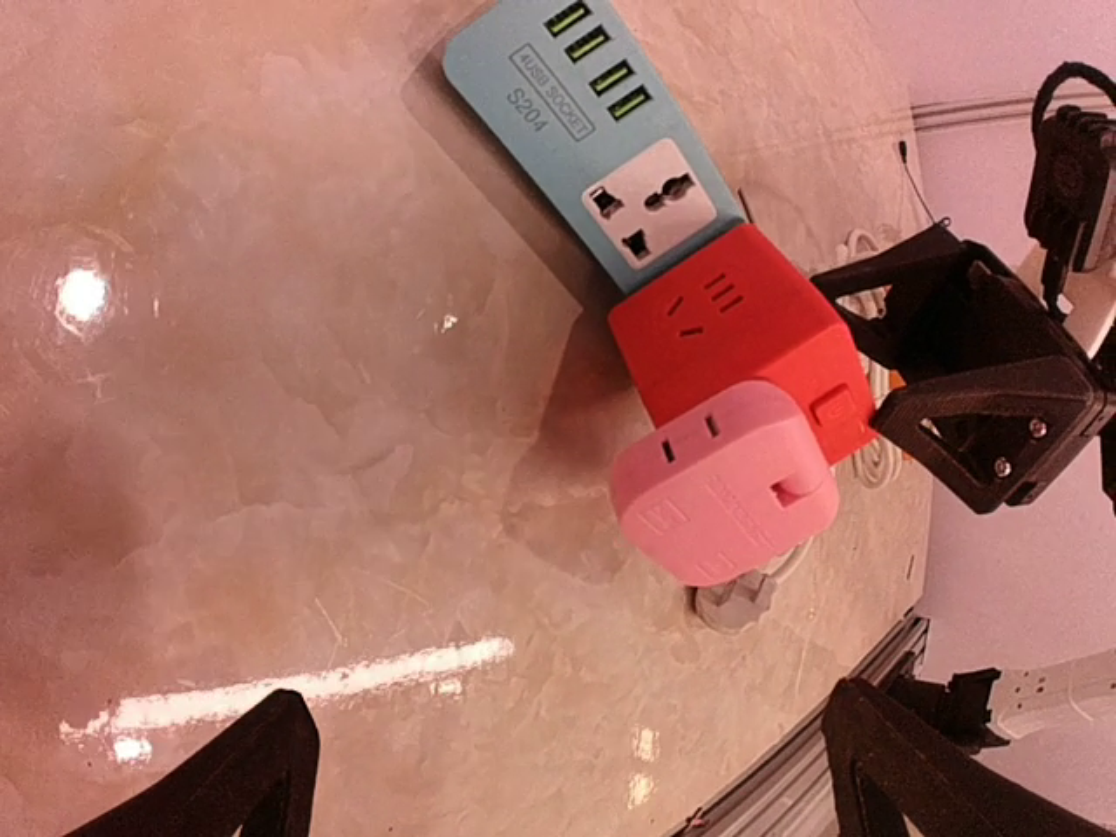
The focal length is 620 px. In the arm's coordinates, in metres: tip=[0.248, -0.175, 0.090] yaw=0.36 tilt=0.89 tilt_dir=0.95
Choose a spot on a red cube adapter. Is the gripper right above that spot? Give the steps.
Red cube adapter: pixel (734, 314)
Going straight down, the gripper lands at: (340, 610)
Error right in the picture: about 0.091 m
Error up in the picture: about 0.079 m
Picture right, in the arm's axes = (cos(yaw), sin(yaw)) = (cos(0.36), sin(0.36)) = (0.936, 0.352)
Picture up, in the arm's axes = (-sin(yaw), cos(yaw)) = (-0.352, 0.936)
Move = error right * picture right + error up * picture up = 0.091 * (0.936, 0.352) + 0.079 * (-0.352, 0.936) = (0.057, 0.106) m
Target = tip + move = (0.248, -0.175) + (0.057, 0.106) = (0.305, -0.069) m
Length of the move = sqrt(0.057^2 + 0.106^2) = 0.120 m
Lined up (within 0.02 m)? 0.120 >= 0.02, so no
